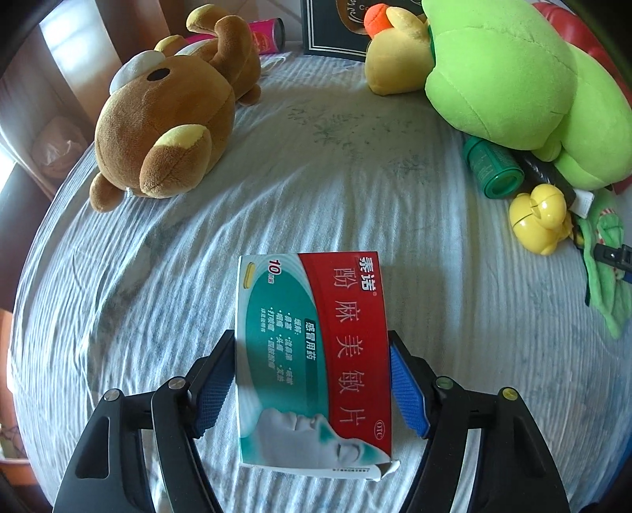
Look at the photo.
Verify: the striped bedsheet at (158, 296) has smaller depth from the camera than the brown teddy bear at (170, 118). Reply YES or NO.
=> NO
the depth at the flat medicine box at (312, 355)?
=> 9.6 cm or so.
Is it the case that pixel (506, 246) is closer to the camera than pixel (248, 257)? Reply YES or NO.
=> NO
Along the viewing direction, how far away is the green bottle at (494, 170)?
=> That's 12.8 cm.
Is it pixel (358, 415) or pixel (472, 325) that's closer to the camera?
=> That would be pixel (358, 415).
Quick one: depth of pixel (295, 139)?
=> Looks like 17.6 cm.
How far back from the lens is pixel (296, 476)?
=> Close to 9.5 cm.
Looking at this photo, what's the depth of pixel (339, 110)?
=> Close to 19.1 cm.
